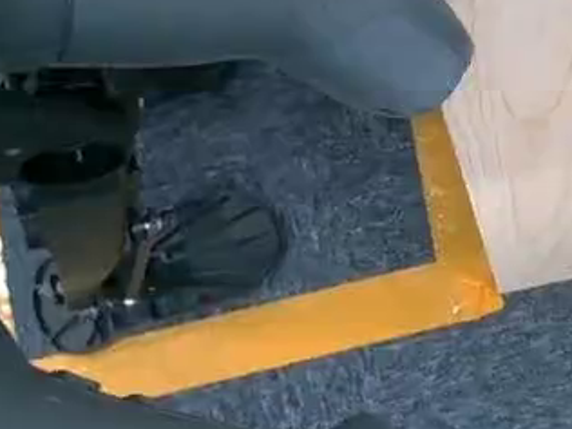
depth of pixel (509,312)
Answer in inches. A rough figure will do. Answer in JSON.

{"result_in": 28}

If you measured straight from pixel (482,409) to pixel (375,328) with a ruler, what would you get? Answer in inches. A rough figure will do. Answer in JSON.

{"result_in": 5}

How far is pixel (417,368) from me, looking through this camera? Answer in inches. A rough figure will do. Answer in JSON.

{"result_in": 29}

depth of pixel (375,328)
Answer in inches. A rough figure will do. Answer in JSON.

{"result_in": 30}

